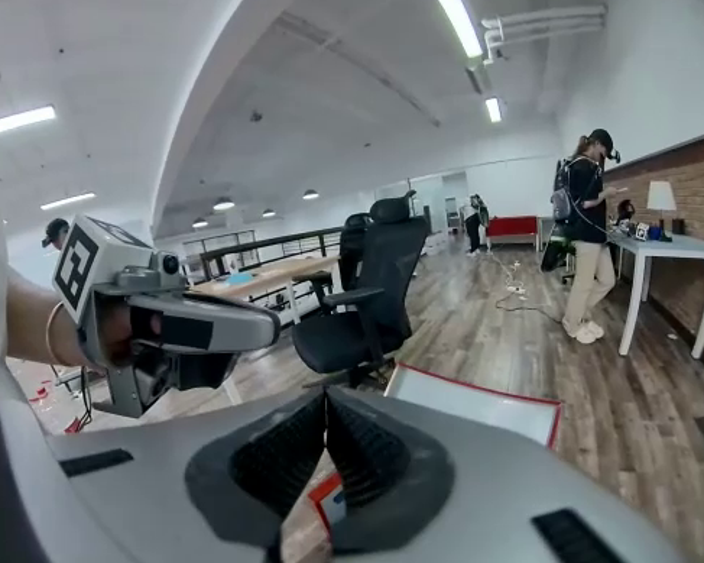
Question: Depth ordering question: the lid at (482, 404) in front of the point at (435, 337) relative to the camera?
Answer: yes

Question: Depth ordering question: the point at (419, 207) in front of the point at (201, 144) relative to the camera?
Answer: no

Question: Depth ordering question: the point at (291, 275) in front of the point at (276, 366) relative to the camera?
Answer: yes

Question: Depth ordering question: the point at (334, 83) in front of the point at (505, 149) relative to the camera?
Answer: yes

